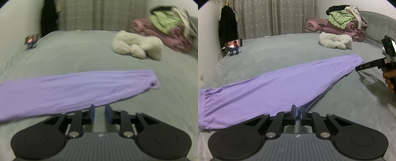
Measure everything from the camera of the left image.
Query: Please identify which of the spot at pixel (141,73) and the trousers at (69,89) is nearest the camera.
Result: The trousers at (69,89)
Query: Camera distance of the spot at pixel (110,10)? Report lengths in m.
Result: 1.656 m
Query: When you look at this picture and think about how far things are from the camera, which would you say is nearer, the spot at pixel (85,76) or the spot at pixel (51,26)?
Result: The spot at pixel (85,76)
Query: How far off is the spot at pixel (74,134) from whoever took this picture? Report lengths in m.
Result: 0.055 m
